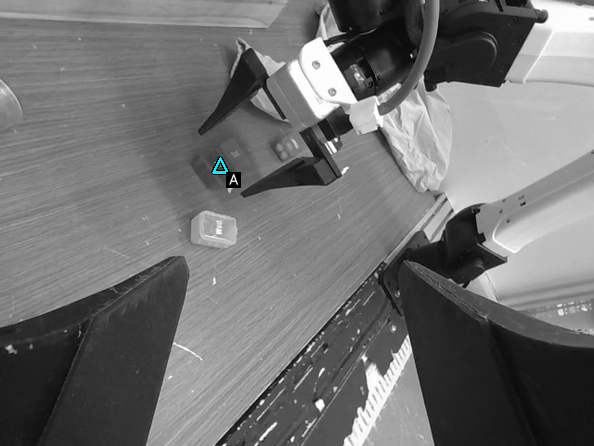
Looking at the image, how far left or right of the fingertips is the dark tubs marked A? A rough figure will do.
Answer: Around 8 centimeters to the left.
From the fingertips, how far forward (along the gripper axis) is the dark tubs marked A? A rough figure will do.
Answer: Roughly 20 centimeters.
